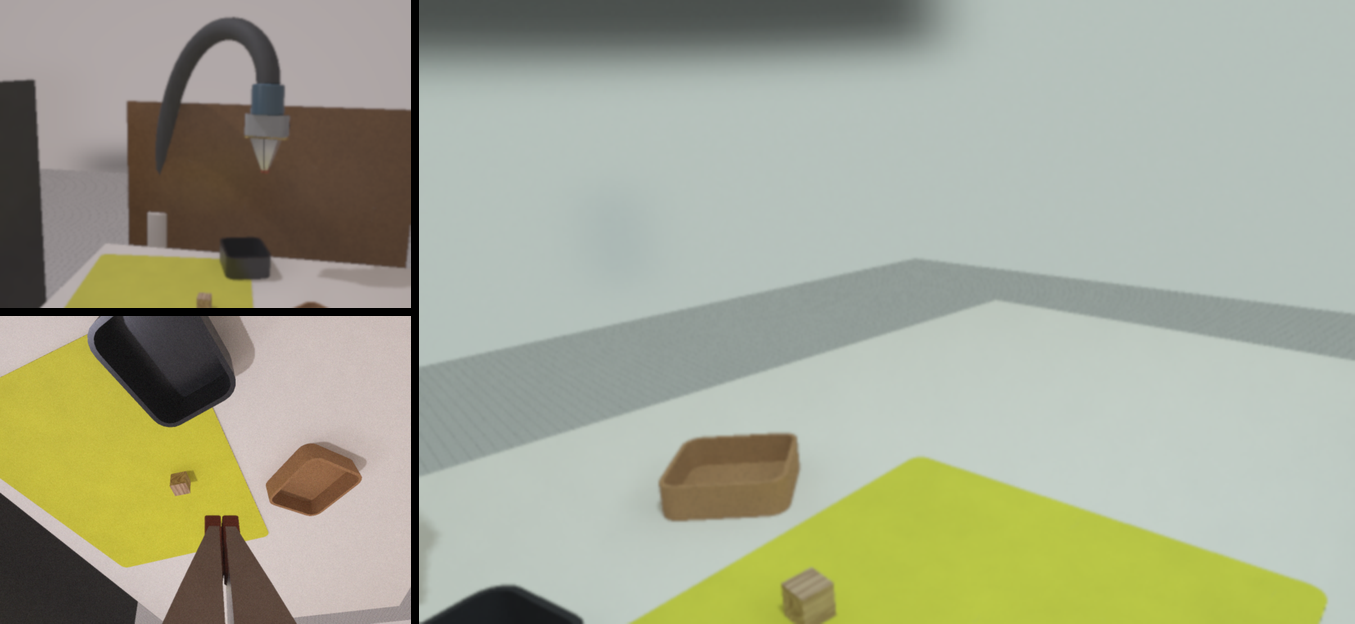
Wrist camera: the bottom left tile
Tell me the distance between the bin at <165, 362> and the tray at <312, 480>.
My estimate is 0.316 m.

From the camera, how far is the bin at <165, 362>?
Its depth is about 0.324 m.

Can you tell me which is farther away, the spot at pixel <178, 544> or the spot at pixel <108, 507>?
The spot at pixel <178, 544> is further away.

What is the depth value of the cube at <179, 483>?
It's 0.439 m away.

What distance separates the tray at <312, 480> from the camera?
0.479 m, roughly.

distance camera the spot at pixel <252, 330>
Roughly 0.307 m.

